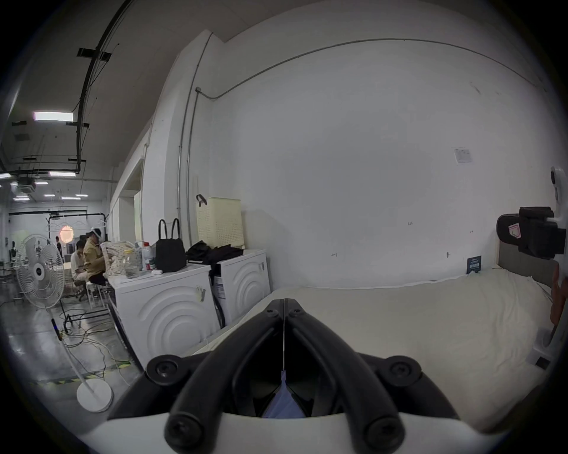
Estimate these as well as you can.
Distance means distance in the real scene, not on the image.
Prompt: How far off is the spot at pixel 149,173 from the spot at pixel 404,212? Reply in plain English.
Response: roughly 2.83 m

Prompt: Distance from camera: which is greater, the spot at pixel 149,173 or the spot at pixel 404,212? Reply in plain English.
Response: I'd go with the spot at pixel 149,173.

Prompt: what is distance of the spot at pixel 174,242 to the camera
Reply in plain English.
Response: I'd estimate 0.83 m.

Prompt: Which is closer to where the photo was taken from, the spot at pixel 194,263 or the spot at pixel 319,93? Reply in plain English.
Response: Going with the spot at pixel 194,263.

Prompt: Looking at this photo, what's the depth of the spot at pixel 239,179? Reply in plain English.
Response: About 1.78 m from the camera.

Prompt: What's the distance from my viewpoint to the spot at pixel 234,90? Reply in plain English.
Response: About 1.86 m.

